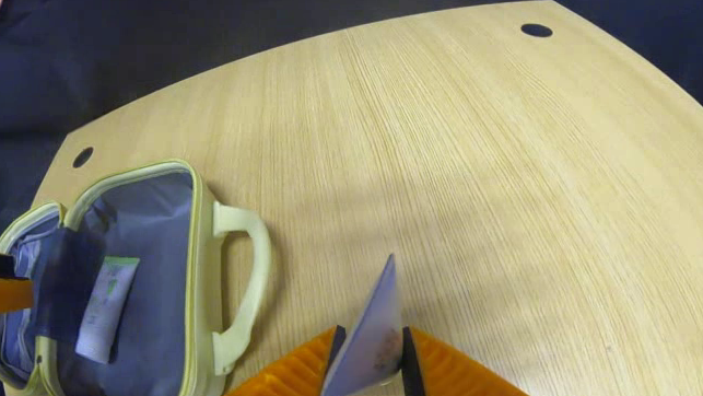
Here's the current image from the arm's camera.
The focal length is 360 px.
**Question:** How much farther from the camera is the point at 285,295 than the point at 522,367, in centimeters?
**Answer:** 8.6 centimeters

**Question:** Say which is more distant from the camera: the point at 98,289 or the point at 589,376.
**Answer:** The point at 98,289

**Question:** what depth is the point at 421,298 at
In centimeters, please.
**Answer:** 28.2 centimeters

**Question:** Depth estimate for the point at 209,395, please. In centimeters, please.
**Answer:** 22.2 centimeters

**Question:** Tell me the distance from the viewpoint to the point at 504,39. In centimeters, please.
**Answer:** 48.4 centimeters

